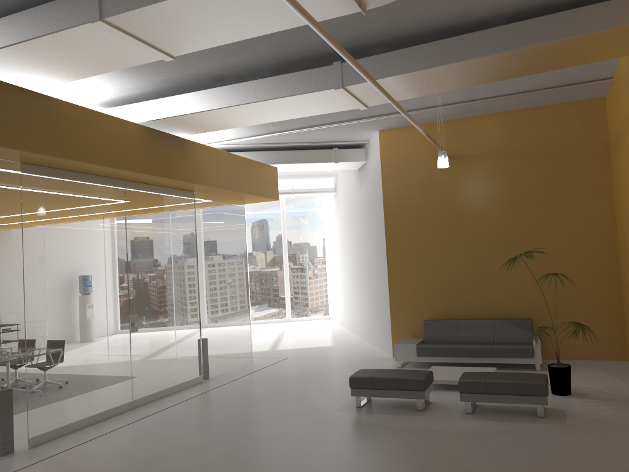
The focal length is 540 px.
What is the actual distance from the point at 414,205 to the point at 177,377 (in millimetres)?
5359

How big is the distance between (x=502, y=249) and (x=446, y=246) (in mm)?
1016

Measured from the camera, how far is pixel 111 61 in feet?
18.4

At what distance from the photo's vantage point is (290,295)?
18559 millimetres

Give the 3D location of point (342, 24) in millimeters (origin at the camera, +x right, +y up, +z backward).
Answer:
(306, 2308, -5959)

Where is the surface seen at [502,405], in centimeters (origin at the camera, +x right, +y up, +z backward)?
(236, -214, -685)

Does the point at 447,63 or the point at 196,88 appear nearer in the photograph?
the point at 447,63

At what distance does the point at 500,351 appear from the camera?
887 cm

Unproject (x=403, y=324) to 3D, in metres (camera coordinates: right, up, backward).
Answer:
(1.73, -1.72, -10.61)

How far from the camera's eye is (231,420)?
6.90 meters

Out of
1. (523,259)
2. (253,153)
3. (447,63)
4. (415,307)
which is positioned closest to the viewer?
(447,63)

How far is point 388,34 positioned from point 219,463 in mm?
4989

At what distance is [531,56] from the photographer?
6037mm

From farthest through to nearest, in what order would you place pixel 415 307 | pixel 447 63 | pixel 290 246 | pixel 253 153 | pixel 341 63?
pixel 290 246, pixel 253 153, pixel 415 307, pixel 341 63, pixel 447 63

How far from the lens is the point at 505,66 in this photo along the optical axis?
6.27 metres

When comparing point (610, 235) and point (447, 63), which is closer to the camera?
point (447, 63)

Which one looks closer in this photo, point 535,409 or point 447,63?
point 447,63

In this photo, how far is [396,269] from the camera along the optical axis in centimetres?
1070

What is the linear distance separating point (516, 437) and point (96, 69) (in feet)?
19.3

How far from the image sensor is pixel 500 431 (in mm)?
5878

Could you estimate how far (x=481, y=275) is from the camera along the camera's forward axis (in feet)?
33.0

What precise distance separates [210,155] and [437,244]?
14.9 ft

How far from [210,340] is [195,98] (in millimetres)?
4367
